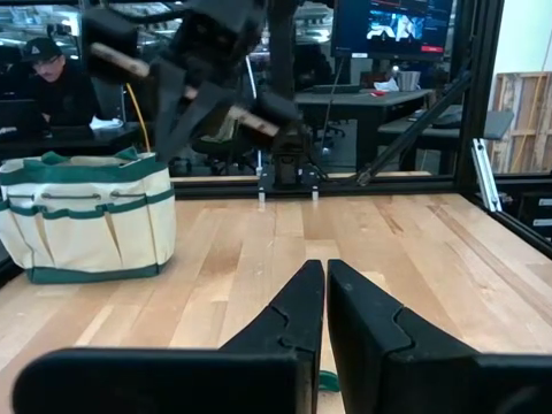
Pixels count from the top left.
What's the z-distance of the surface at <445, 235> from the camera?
approximately 0.563 m
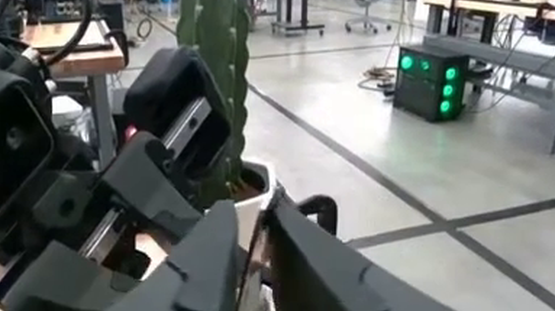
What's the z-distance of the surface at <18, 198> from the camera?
approximately 0.173 m
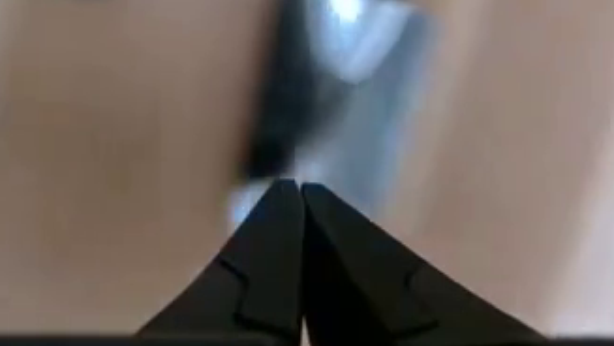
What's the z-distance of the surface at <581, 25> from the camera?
approximately 0.150 m
